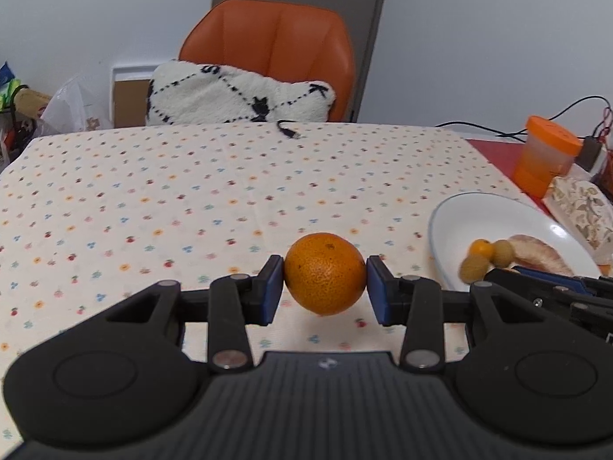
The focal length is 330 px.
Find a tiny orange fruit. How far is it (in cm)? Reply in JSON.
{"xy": [323, 268], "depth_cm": 14.1}
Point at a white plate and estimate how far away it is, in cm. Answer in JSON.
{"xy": [463, 218], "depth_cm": 30.8}
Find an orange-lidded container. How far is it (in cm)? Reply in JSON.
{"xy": [549, 154], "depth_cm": 40.6}
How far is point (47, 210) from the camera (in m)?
0.234
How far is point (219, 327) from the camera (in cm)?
7.3
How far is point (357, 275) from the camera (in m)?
0.144
